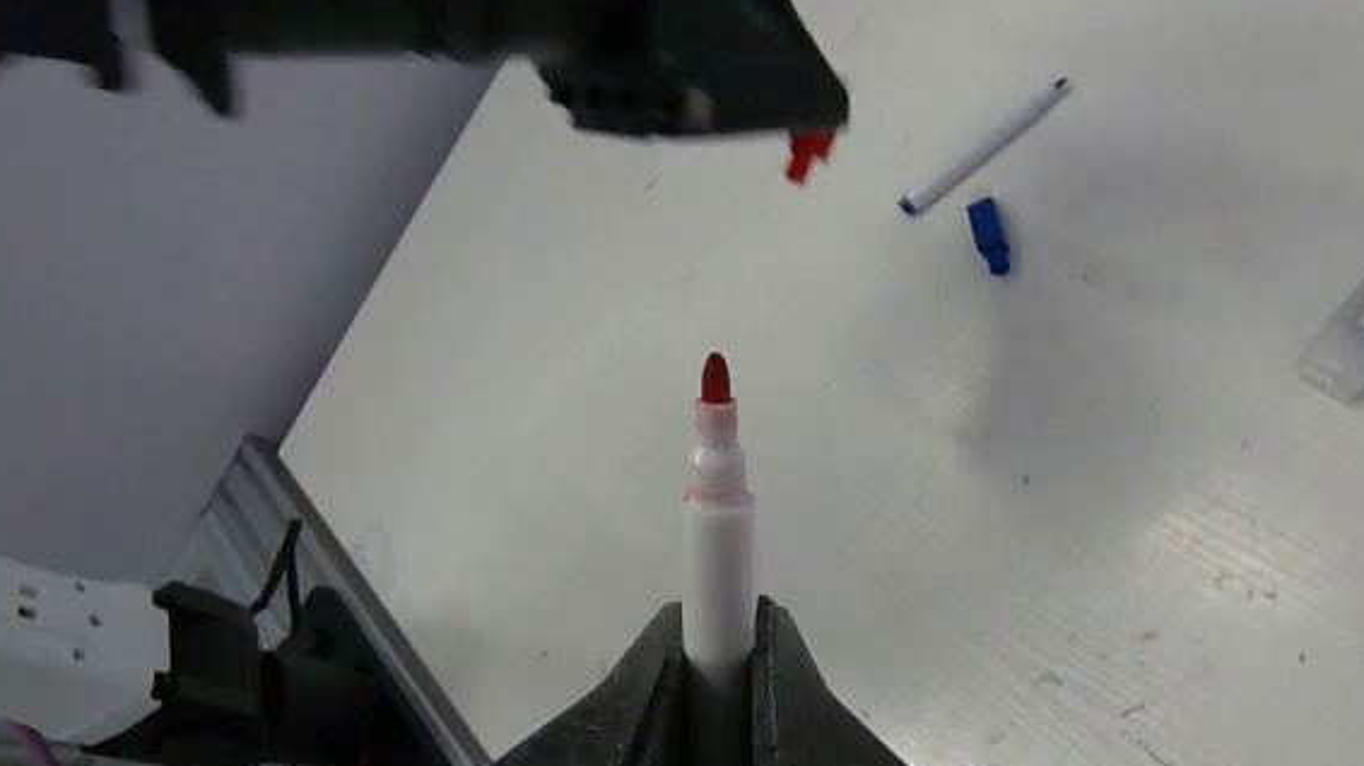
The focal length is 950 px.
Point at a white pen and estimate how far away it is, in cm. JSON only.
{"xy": [1037, 109], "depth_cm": 42.1}
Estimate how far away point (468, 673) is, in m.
0.54
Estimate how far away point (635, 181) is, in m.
0.57
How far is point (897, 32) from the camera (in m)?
0.48
